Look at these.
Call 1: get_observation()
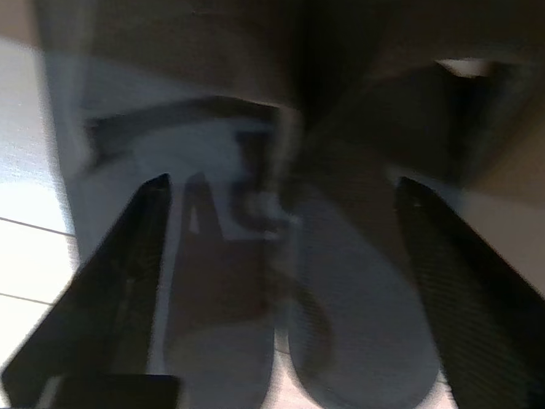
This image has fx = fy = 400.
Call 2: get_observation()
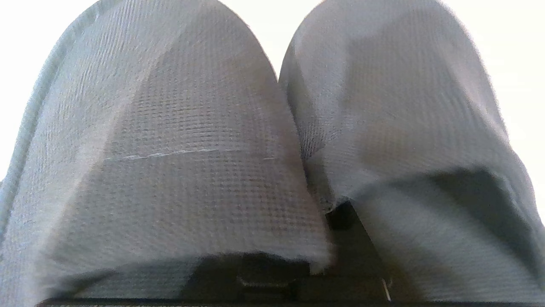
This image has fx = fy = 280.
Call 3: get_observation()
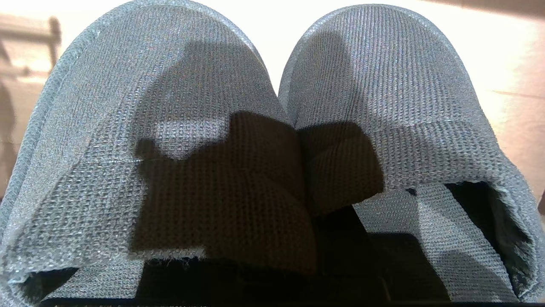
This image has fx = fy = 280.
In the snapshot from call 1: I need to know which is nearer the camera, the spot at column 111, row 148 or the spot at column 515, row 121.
spot at column 111, row 148
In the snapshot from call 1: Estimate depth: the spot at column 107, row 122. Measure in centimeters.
15
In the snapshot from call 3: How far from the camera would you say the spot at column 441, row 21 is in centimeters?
43
